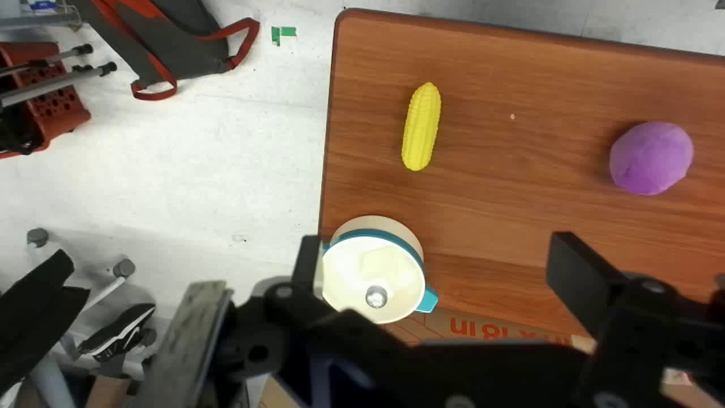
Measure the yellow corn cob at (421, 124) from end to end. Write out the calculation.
Real size ≈ 8.6 cm
Edges: (412, 170), (430, 82)
Size in the image = √((430 − 412)² + (170 − 82)²) = 90 px
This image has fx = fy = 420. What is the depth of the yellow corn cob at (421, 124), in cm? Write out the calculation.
Distance from the camera = focal length × real size ÷ size in the image = 420 × 8.6 ÷ 90 = 40.1 cm
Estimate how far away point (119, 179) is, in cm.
147.9
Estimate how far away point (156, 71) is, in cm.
115.2
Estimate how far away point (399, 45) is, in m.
0.412
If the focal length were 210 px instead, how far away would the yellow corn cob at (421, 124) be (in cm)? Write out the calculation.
Distance from the camera = focal length × real size ÷ size in the image = 210 × 8.6 ÷ 90 = 20.1 cm
